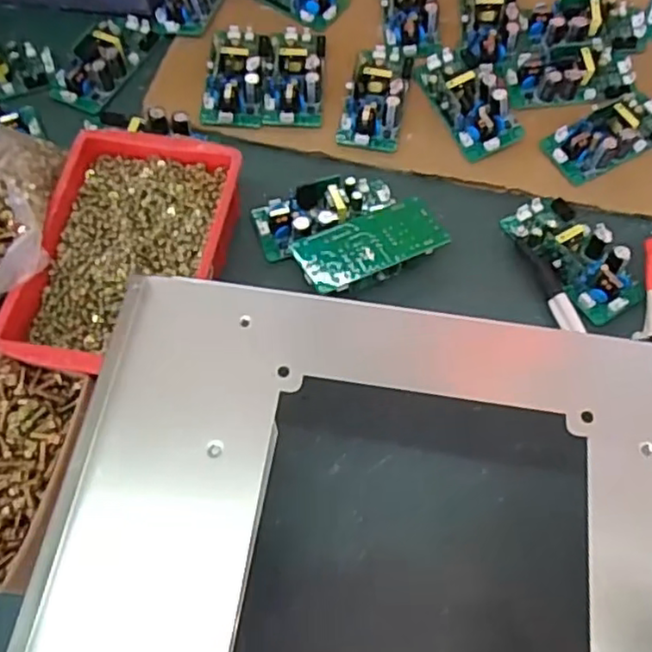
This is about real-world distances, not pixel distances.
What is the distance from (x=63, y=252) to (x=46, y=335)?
65 mm

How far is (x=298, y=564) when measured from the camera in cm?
42.4

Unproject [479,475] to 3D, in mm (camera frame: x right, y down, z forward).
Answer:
(107, 104, 452)

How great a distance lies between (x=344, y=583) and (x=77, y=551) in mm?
187

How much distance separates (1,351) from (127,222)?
5.19 inches

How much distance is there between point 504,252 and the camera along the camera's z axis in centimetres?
52.9

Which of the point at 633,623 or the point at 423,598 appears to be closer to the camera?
the point at 633,623

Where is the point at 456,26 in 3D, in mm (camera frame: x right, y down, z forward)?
(128, -293, 633)

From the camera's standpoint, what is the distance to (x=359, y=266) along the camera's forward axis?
49.4 cm

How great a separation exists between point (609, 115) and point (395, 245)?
0.239 metres

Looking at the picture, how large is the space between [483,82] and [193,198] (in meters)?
0.272

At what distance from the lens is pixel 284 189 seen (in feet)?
1.846

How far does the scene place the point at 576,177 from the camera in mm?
558

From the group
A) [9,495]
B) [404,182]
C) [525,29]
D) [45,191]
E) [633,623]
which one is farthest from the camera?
[525,29]

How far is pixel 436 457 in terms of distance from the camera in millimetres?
457

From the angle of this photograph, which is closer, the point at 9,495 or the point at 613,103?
the point at 9,495

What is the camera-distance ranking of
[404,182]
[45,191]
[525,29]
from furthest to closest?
1. [525,29]
2. [404,182]
3. [45,191]

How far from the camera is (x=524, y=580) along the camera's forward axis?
16.62 inches

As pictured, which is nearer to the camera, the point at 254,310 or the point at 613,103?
the point at 254,310

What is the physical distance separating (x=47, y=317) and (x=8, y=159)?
0.119 m

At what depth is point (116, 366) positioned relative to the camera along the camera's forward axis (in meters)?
0.326

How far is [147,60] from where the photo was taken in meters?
0.623

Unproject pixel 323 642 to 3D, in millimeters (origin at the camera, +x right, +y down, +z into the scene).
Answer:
(-1, 199, 407)
